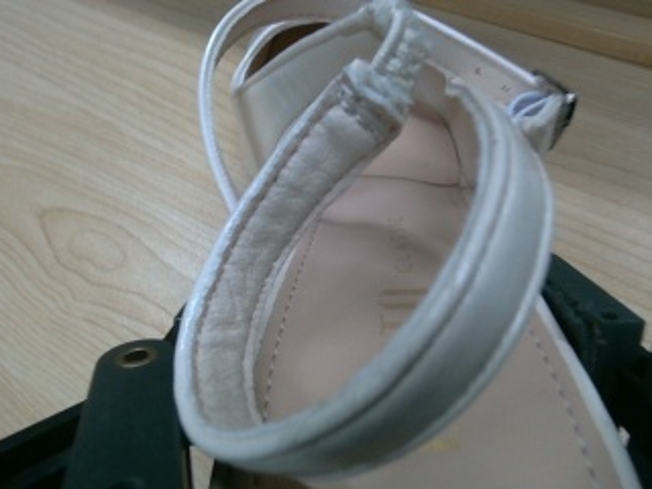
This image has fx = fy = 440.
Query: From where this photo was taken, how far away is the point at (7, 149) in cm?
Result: Roughly 19 centimeters.
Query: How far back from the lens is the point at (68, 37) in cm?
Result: Roughly 24 centimeters.
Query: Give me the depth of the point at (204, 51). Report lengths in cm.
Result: Roughly 22 centimeters.
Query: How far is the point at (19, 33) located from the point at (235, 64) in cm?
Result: Roughly 13 centimeters.
